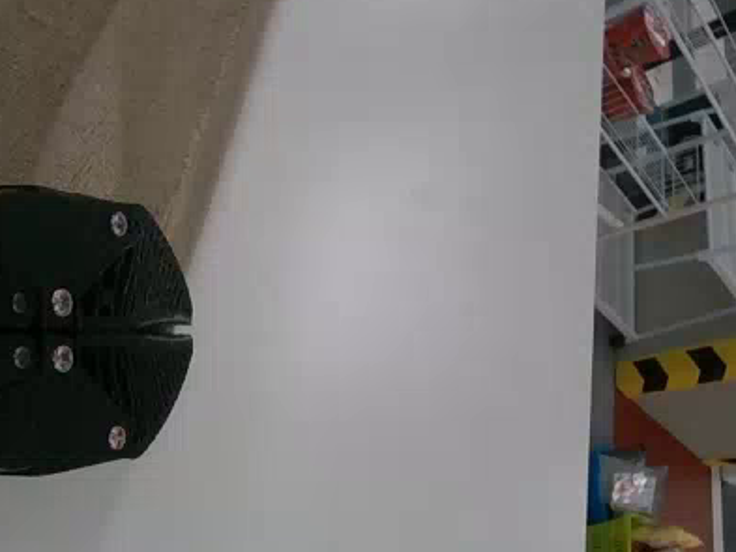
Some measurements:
Question: For this image, is the camera closer to the point at (512,315) or not, when compared with the point at (132,122)?
(A) Yes
(B) No
Answer: B

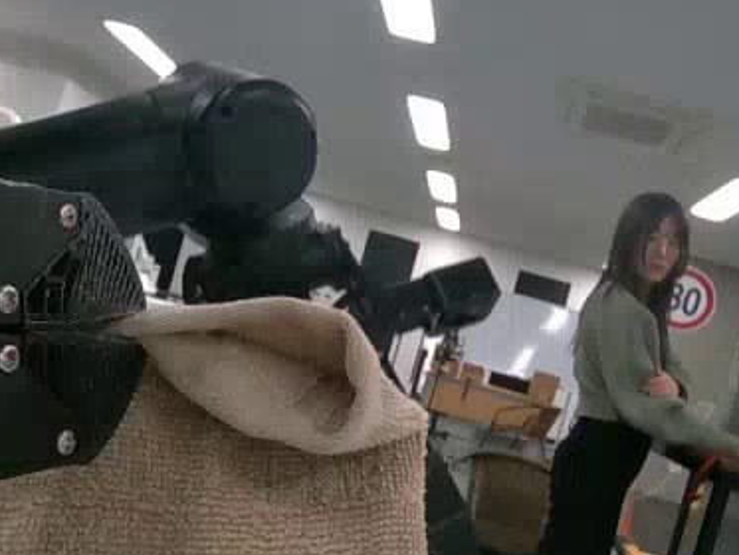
Question: For this image, is the camera closer to the point at (119,2) or not, when compared with the point at (660,431)?
(A) No
(B) Yes
Answer: A

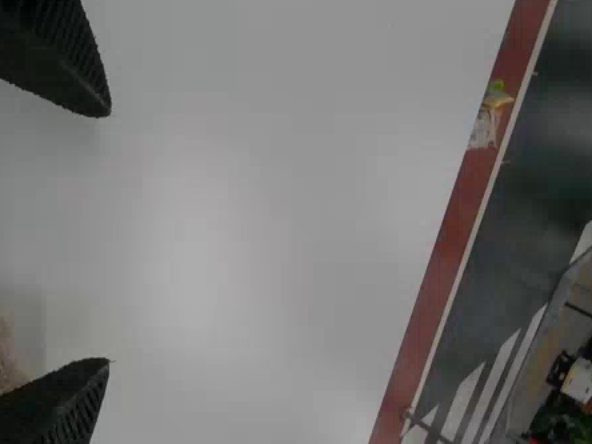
Question: For this image, is the camera closer to the point at (214,146) or not, when compared with the point at (475,14)?
(A) No
(B) Yes
Answer: B

